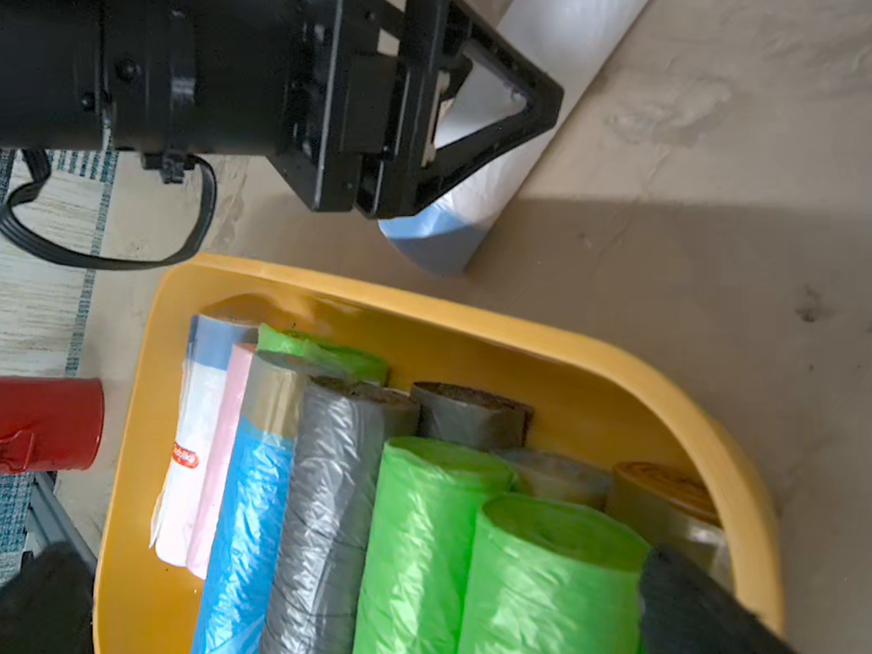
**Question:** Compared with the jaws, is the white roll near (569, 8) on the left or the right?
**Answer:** Right

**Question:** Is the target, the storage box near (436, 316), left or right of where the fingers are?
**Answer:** Right

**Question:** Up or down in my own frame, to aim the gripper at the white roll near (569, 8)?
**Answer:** Up

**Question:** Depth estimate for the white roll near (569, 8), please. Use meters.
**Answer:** 0.222 meters

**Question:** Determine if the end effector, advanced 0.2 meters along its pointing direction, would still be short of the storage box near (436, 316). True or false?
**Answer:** False

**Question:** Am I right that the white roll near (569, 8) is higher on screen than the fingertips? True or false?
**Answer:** True

